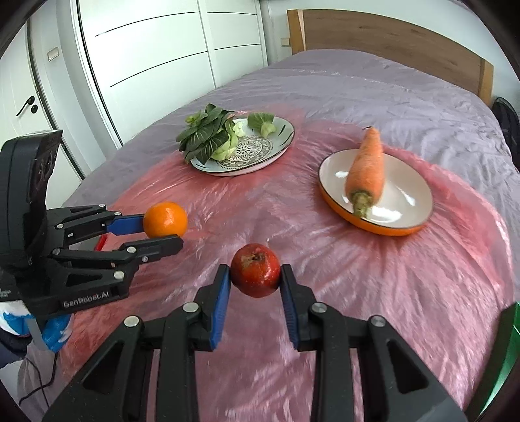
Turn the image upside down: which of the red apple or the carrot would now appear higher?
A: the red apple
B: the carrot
A
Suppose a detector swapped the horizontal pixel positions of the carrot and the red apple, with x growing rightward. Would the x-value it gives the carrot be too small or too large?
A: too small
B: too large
A
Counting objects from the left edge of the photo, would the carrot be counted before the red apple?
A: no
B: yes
A
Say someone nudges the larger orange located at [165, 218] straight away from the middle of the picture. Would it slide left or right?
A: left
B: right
A
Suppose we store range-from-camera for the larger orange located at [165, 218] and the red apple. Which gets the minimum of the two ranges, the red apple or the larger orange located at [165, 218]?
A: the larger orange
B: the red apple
B
